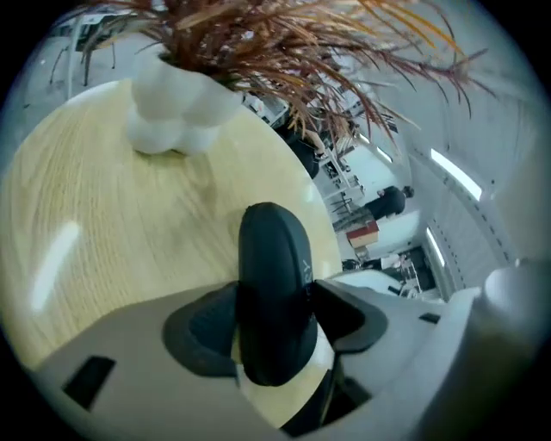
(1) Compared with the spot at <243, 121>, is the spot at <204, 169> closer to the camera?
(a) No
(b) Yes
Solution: (b)
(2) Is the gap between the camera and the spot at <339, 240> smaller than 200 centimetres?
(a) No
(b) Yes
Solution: (a)
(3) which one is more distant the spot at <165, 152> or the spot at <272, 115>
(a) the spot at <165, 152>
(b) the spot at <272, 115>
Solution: (b)
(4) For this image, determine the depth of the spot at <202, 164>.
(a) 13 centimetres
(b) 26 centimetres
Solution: (a)
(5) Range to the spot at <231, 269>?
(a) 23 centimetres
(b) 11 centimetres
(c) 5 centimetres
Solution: (b)
